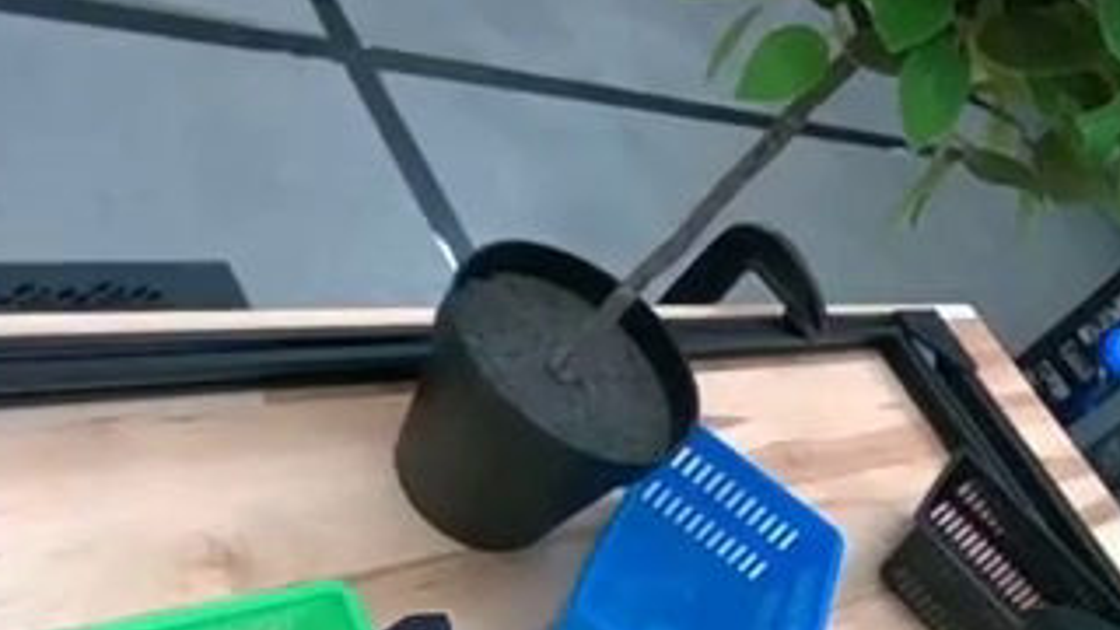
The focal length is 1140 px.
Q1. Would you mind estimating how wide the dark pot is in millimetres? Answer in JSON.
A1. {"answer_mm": 139}

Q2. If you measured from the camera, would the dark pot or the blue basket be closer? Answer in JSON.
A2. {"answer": "dark pot"}

